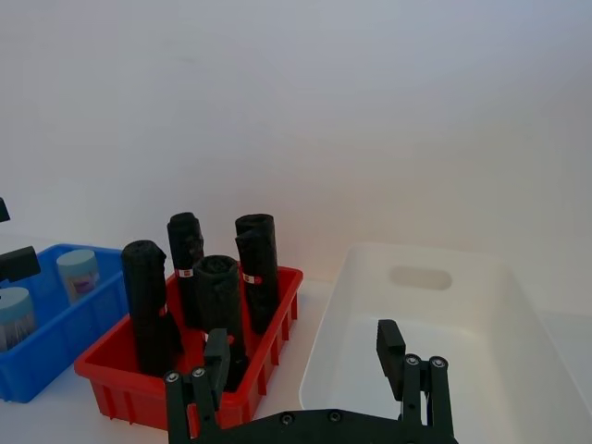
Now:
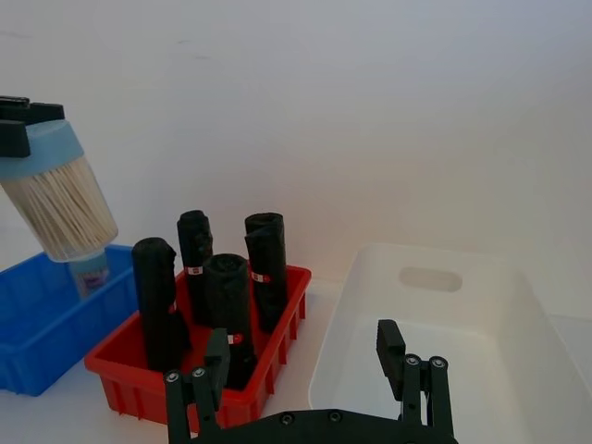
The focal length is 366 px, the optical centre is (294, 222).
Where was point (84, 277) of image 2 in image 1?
[74, 281]
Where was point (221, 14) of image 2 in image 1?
[209, 15]
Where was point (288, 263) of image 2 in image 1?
[279, 264]
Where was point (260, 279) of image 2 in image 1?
[251, 281]
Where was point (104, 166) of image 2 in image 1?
[93, 168]
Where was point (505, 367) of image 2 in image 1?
[495, 364]
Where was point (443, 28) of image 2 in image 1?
[430, 29]
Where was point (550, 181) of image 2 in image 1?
[537, 180]
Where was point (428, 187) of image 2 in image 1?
[418, 186]
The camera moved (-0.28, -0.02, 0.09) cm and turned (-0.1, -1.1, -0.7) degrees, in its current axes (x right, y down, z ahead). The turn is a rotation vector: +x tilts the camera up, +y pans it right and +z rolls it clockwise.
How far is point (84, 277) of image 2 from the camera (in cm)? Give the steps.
Match in image 1: (74, 281)
Lens distortion: small
Corrected for the turn = (74, 281) rotated by (0.1, 1.1, 0.7) degrees = (83, 277)
Parallax in x = 83 - 84 = -1 px, too small to triangulate
Estimated depth ≈ 52.2 cm
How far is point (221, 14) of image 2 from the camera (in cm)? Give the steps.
Match in image 1: (209, 15)
Lens distortion: small
Corrected for the turn = (209, 15) rotated by (0.1, 1.1, 0.7) degrees = (219, 14)
Parallax in x = 219 - 221 = -2 px, too small to triangulate
Estimated depth ≈ 50.5 cm
